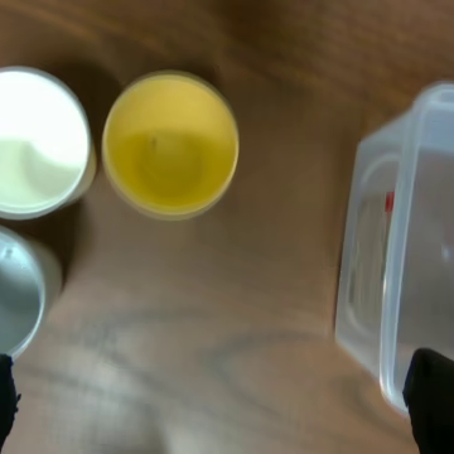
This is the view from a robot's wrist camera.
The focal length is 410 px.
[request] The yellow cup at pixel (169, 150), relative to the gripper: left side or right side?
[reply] left
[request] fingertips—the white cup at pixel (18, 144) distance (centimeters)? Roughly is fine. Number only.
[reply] 25
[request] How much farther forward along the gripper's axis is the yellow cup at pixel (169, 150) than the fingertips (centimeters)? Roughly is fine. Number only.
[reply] 23
